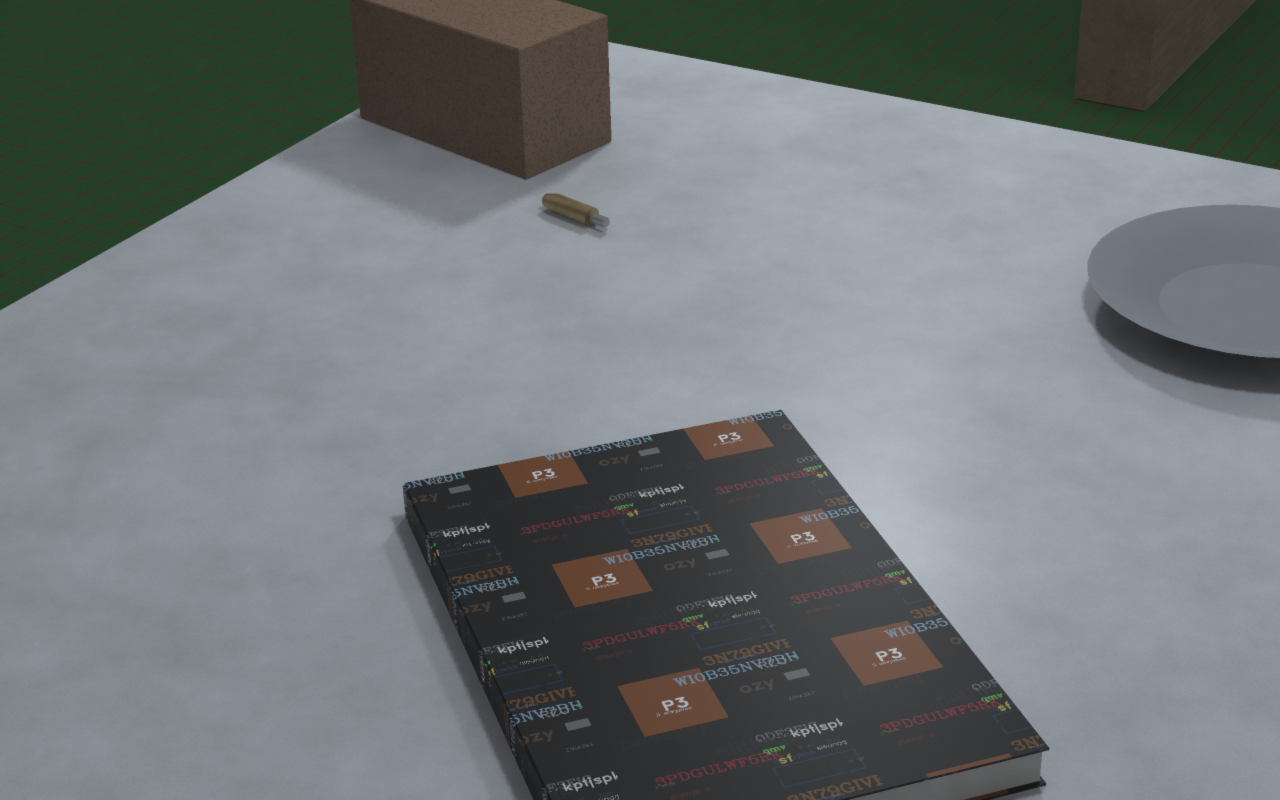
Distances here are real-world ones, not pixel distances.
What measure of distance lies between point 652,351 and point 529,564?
20.6 centimetres

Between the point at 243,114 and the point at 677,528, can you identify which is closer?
the point at 677,528

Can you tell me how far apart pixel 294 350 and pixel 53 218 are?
1.959 meters

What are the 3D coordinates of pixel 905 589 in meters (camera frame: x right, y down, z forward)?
(0.100, 0.072, 0.830)

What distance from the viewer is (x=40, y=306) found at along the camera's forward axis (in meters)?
1.088

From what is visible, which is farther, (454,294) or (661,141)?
(661,141)

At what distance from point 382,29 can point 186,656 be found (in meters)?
0.511

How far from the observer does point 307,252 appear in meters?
1.134

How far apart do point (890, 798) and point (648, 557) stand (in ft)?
0.522

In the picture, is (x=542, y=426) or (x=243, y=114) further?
(x=243, y=114)

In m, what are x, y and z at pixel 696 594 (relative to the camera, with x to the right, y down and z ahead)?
(0.021, 0.074, 0.831)

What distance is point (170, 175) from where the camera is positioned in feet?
9.852

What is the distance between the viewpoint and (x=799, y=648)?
0.799m

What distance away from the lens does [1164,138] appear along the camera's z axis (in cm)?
302.5

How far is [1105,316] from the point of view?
1.050 m

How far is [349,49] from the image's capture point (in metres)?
3.403

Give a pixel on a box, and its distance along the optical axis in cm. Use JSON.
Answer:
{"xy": [486, 77], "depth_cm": 119.4}

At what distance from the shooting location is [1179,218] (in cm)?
110.1
